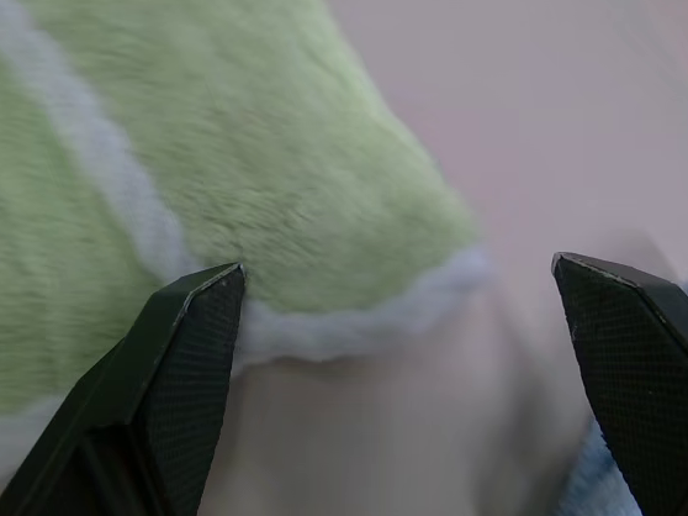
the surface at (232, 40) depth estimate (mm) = 109
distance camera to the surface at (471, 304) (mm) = 136
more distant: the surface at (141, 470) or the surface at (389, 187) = surface at (389, 187)
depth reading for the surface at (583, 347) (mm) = 91
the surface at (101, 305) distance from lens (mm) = 89
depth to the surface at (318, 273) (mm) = 108
